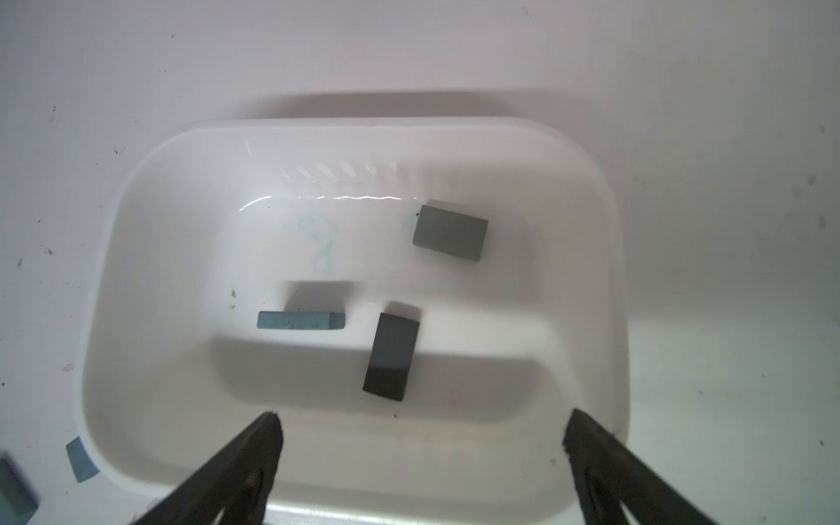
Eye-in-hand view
* **estimated depth of the blue eraser at (299, 320) (inches):** 7
* **fingers to the grey eraser at (450, 232) forward along the approach axis (inches):** 4
* **Wrist camera up/down from the gripper axis toward the grey eraser at (450, 232):** up
* **fingertips to the black eraser at (391, 356) along approach axis (inches):** 3
* **sideways offset of the blue eraser at (299, 320) from fingertips (inches; use signs: + is left):** +3
